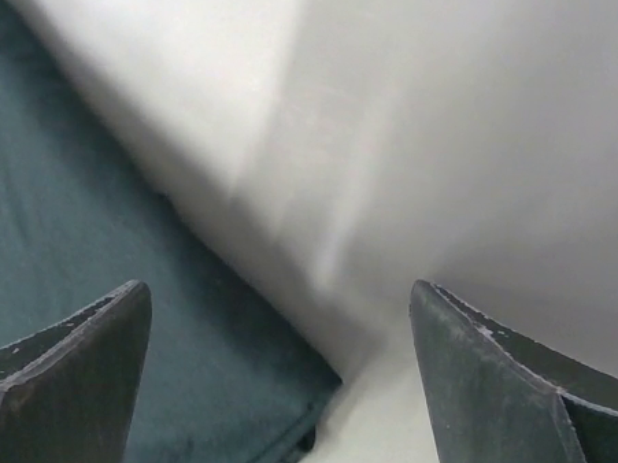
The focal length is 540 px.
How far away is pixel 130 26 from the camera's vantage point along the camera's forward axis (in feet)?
0.650

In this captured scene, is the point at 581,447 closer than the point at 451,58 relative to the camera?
Yes

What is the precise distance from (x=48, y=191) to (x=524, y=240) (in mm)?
173

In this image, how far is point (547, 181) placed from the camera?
5.06 inches

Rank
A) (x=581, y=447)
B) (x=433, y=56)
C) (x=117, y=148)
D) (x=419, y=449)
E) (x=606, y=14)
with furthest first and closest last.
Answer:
(x=117, y=148)
(x=419, y=449)
(x=433, y=56)
(x=606, y=14)
(x=581, y=447)

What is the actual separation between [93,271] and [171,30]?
9.4 cm

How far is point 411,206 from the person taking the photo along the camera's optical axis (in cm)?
14.9

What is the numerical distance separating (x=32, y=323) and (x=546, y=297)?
0.685 ft

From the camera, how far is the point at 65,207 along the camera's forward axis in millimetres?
203

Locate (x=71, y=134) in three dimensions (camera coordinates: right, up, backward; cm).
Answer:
(-8.9, 3.6, -19.8)

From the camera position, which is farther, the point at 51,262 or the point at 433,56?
the point at 51,262

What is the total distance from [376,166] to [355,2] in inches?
1.79

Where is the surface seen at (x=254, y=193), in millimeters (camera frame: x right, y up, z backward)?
(-18, 13, -180)

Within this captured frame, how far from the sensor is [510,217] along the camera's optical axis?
13.5cm

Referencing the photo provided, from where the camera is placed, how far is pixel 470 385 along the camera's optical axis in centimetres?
10.5

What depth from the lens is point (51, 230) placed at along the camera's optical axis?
212 millimetres

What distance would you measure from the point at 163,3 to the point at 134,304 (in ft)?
0.372

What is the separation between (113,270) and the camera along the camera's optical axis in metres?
0.196

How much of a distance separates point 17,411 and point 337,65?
11.8 centimetres

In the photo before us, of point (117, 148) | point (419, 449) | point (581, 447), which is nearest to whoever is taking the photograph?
point (581, 447)

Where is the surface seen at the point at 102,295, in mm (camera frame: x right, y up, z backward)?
(-80, -24, -204)

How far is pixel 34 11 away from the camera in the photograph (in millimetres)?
231

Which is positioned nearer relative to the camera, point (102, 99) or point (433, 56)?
point (433, 56)
